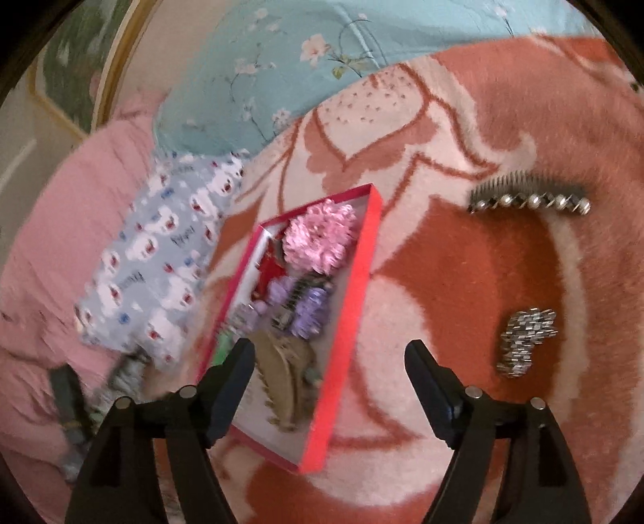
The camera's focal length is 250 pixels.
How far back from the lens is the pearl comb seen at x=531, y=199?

14.0 centimeters

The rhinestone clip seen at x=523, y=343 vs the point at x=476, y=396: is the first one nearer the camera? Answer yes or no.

no

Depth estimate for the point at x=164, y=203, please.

44.1 centimeters

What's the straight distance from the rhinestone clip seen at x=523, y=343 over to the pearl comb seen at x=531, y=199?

11.1 centimeters

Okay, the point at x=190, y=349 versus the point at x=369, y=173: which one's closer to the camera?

the point at x=369, y=173

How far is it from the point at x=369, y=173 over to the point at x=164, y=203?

43.4 centimeters

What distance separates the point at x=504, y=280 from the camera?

16.1 centimeters

